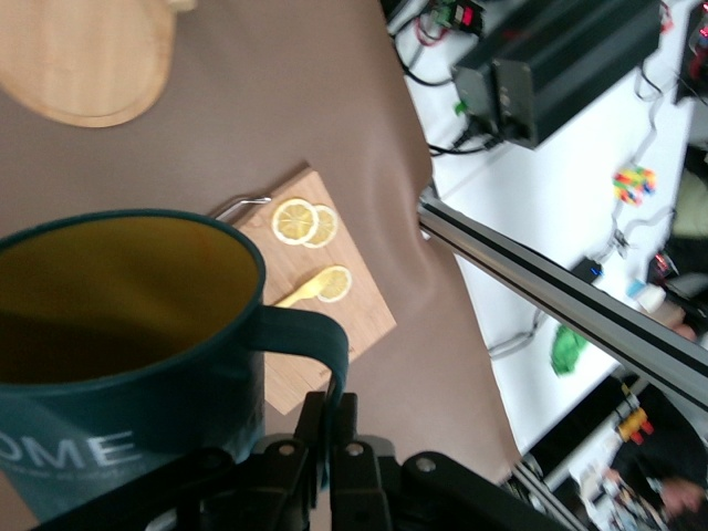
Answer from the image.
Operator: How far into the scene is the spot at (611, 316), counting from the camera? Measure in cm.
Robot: Around 42.6 cm
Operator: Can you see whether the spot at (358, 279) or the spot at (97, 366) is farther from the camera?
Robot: The spot at (358, 279)
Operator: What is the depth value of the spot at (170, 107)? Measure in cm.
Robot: Around 41.0 cm
